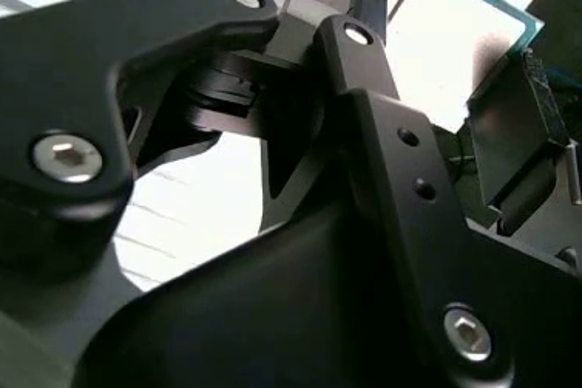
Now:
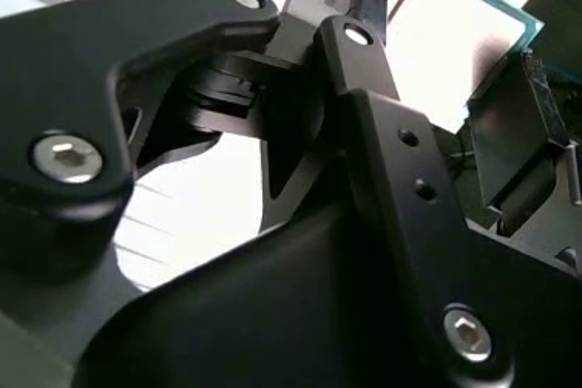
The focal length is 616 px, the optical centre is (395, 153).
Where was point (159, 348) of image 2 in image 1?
on the gripper
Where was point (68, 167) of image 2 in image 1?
on the gripper
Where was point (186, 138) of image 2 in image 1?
on the gripper
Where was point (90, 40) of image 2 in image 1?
on the gripper
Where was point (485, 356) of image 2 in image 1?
on the gripper
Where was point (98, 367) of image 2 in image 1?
on the gripper
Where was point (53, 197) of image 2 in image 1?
on the gripper
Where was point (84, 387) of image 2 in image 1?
on the gripper
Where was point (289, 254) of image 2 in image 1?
on the gripper
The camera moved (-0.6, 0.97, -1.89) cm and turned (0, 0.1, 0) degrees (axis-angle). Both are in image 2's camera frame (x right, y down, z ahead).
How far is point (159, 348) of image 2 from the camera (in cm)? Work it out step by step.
Match in image 1: it moves with the camera, so can't triangulate
Depth by eye: about 5.8 cm
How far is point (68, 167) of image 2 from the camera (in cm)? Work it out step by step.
Match in image 1: it moves with the camera, so can't triangulate
Depth by eye: about 6.5 cm
